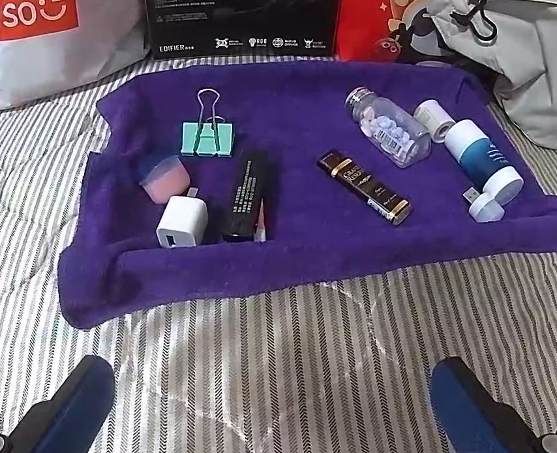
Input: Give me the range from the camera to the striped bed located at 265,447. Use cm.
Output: 19.4 centimeters
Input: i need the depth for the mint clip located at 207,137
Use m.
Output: 0.317 meters
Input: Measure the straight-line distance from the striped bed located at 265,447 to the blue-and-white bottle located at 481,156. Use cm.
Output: 26.9 centimeters
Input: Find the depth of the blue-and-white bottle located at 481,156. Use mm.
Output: 296 millimeters
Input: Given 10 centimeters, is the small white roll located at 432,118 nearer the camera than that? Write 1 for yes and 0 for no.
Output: 0
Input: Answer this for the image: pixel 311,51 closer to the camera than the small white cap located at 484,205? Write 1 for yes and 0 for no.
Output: 0
